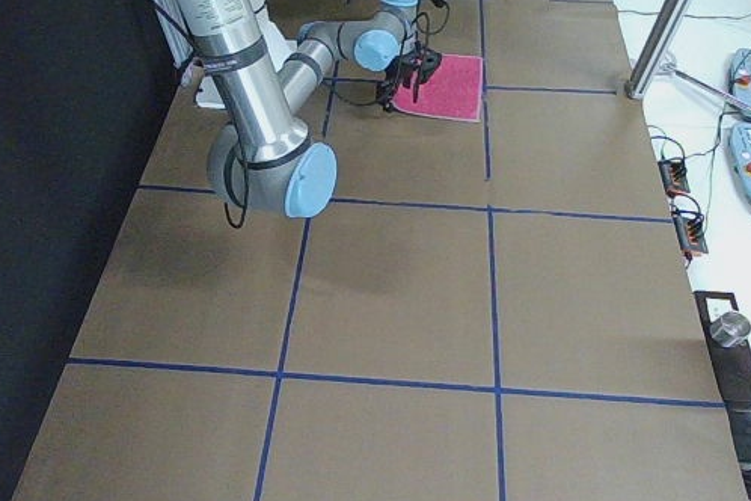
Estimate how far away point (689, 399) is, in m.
0.991
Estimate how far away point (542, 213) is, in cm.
122.7
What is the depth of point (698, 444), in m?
0.949
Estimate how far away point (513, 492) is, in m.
0.910
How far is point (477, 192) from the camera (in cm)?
126.5
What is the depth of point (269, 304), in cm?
110.3
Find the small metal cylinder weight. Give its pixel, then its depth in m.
(733, 328), 1.088 m
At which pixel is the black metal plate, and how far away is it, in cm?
(736, 370), 106.4 cm
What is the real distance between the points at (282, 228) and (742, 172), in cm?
114.5
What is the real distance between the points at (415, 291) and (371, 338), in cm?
13.3
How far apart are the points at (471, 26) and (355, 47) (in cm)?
64.8
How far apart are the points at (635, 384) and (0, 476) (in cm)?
118.1
